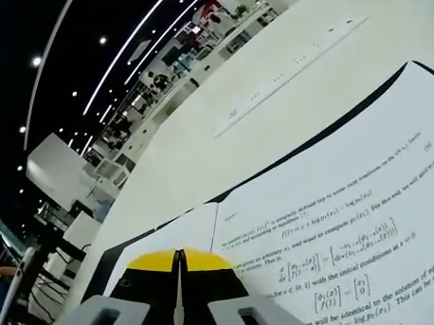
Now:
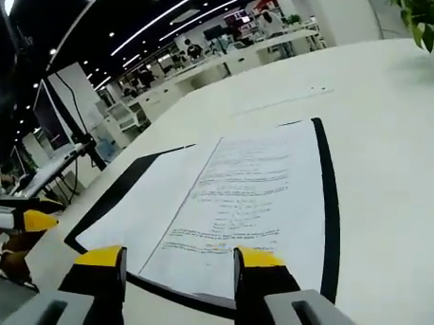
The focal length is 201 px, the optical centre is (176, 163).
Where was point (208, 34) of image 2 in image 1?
[168, 60]
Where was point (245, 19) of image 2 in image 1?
[196, 29]
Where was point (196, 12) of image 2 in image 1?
[148, 43]
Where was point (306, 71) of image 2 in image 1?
[295, 26]
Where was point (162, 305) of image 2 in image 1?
out of view
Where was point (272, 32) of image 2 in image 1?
[225, 31]
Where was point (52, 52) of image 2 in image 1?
[22, 130]
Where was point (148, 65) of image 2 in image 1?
[124, 112]
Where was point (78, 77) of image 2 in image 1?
[59, 147]
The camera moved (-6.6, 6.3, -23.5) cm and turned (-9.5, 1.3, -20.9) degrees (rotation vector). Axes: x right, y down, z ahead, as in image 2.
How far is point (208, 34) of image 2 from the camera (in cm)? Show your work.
In image 1: (168, 60)
Lens distortion: too large to triangulate
Estimated depth ≈ 489.8 cm
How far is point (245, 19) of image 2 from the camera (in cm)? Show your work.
In image 1: (196, 29)
Lens distortion: too large to triangulate
Estimated depth ≈ 376.4 cm
